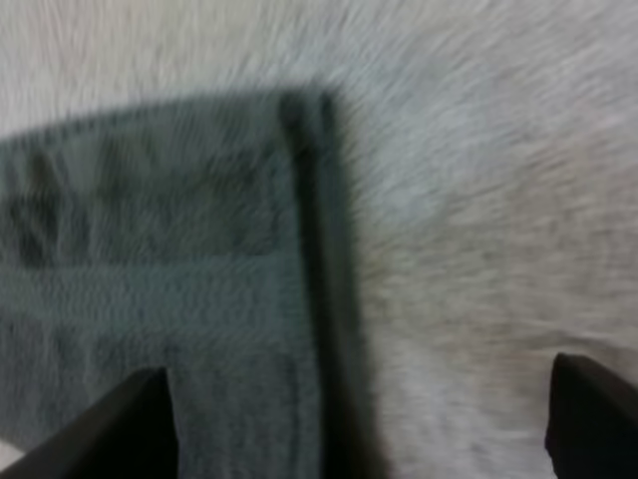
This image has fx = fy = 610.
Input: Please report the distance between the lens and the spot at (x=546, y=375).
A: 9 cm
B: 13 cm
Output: B
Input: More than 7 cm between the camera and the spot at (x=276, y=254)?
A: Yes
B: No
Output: A
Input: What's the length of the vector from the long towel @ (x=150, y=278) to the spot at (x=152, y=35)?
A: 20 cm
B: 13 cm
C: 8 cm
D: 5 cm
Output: C
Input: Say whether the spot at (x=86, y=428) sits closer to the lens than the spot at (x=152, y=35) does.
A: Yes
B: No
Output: A
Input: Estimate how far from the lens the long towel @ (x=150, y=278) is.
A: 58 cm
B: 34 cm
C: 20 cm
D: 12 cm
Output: C
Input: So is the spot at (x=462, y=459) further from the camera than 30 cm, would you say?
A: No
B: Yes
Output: A
